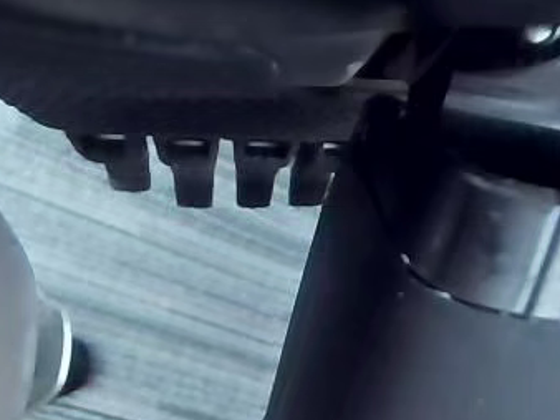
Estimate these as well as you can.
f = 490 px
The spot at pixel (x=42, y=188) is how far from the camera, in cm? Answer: That's 50.8 centimeters.
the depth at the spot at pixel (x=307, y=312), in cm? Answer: 5.5 centimeters, roughly.
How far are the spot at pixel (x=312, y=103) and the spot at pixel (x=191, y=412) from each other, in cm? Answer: ~48.3 centimeters
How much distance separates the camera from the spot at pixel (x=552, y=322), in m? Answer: The camera is 0.041 meters from the spot at pixel (x=552, y=322).
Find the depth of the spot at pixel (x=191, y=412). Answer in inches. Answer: Its depth is about 19.5 inches.
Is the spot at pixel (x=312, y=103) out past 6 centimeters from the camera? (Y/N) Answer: Y
